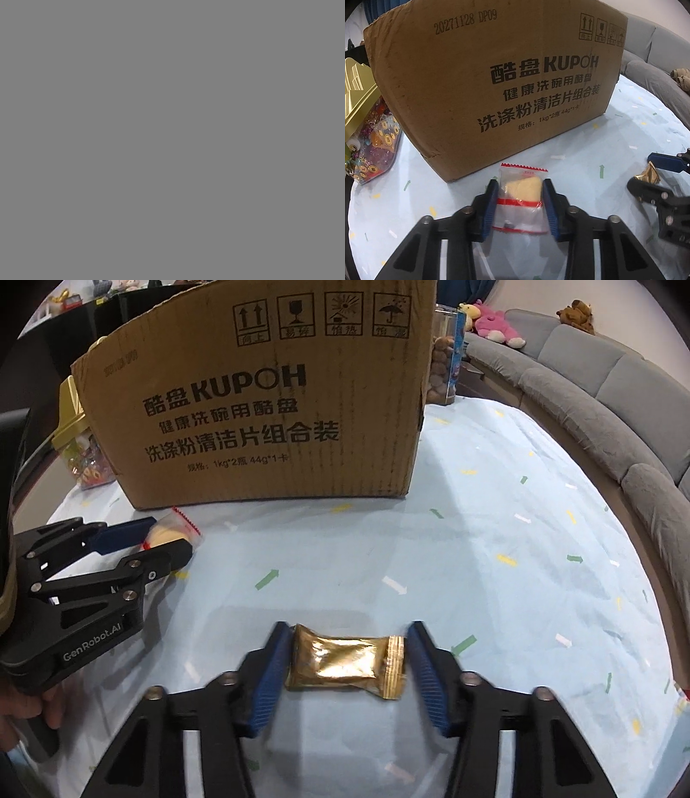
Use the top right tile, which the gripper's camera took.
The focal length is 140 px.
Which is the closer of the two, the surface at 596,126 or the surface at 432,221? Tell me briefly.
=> the surface at 432,221
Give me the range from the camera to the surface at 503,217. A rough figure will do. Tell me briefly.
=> Around 10 centimetres.
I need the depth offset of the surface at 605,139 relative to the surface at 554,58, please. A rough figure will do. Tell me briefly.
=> 7 centimetres more distance.
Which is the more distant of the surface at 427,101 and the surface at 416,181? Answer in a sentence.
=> The surface at 416,181 is further.
